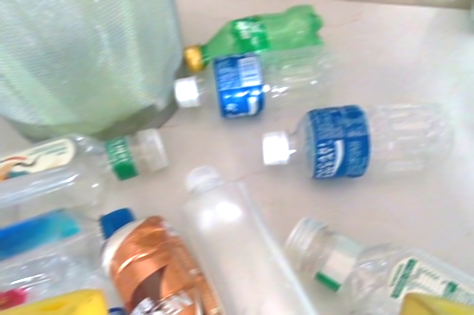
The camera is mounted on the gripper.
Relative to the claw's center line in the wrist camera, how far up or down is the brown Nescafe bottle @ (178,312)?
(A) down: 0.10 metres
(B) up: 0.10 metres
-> A
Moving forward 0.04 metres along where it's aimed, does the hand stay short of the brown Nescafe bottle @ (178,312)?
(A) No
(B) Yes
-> B
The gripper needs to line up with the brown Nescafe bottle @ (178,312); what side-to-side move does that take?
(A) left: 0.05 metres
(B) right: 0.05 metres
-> A
